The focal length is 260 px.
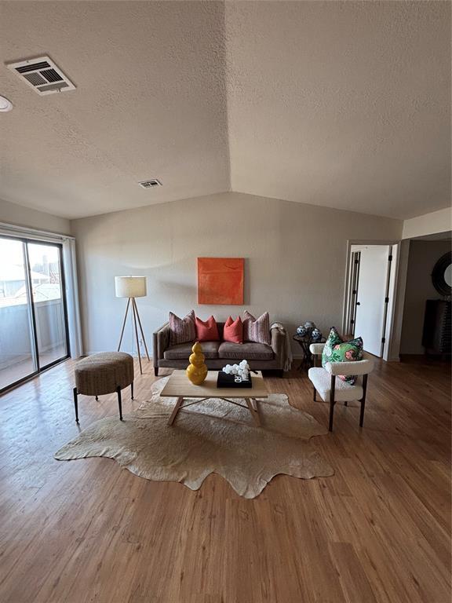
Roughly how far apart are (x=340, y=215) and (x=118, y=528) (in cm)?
467

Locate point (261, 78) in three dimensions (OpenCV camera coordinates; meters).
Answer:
(0.24, -1.49, 1.74)

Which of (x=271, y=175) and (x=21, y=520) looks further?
(x=271, y=175)

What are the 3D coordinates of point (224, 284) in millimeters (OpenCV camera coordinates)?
(-34, -289, 4453)

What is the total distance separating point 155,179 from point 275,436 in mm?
3302

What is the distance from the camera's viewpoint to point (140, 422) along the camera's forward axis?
263 cm

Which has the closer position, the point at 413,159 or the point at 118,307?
the point at 413,159

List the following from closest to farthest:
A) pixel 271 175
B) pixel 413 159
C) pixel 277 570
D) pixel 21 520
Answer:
pixel 277 570 → pixel 21 520 → pixel 413 159 → pixel 271 175

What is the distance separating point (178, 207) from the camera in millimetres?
4414

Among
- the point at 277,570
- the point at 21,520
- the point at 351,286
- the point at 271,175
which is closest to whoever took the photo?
the point at 277,570

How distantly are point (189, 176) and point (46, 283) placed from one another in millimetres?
2821

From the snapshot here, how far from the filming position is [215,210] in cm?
440

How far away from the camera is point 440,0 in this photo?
1152 millimetres

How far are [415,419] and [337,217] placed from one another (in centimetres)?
308

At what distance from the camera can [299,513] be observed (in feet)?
5.46

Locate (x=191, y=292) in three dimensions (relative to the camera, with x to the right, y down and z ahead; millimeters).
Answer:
(-598, -158, 4555)

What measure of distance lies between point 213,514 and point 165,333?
253cm

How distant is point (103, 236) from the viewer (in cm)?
453

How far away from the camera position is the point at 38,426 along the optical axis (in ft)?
8.42

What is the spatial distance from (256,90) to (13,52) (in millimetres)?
1456

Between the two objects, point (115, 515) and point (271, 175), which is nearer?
point (115, 515)

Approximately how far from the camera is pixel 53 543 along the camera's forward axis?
148 centimetres

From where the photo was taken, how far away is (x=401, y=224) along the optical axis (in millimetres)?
4281
